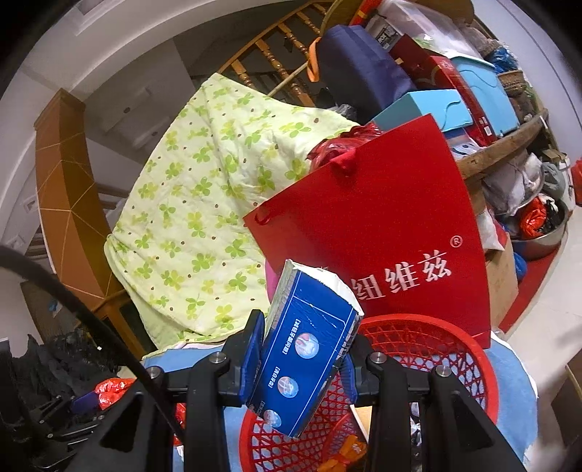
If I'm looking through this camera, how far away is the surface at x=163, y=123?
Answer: 247.9 centimetres
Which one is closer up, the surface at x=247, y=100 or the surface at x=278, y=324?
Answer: The surface at x=278, y=324
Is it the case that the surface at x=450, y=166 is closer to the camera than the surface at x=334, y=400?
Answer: Yes
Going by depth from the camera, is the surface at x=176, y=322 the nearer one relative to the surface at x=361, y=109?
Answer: No
